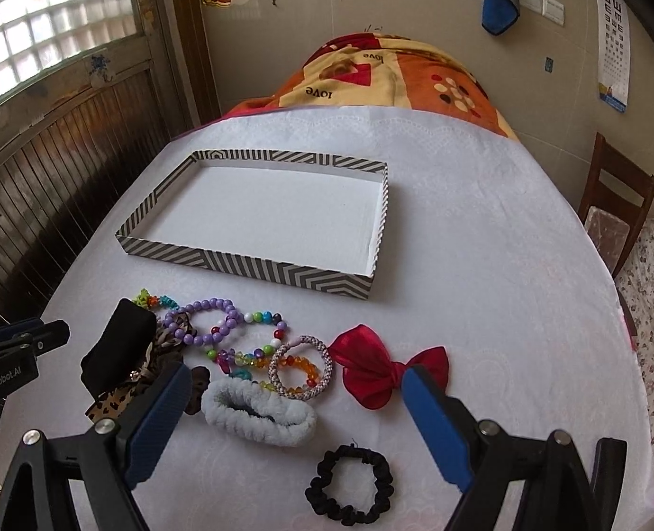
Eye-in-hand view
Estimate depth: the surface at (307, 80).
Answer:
Roughly 21.7 inches.
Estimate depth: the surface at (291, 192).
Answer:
Roughly 16.0 inches.
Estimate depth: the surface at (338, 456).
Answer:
Roughly 7.1 inches.
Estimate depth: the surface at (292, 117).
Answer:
Roughly 19.3 inches.
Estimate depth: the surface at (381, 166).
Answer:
Roughly 16.1 inches.
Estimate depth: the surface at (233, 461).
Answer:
Roughly 7.1 inches.
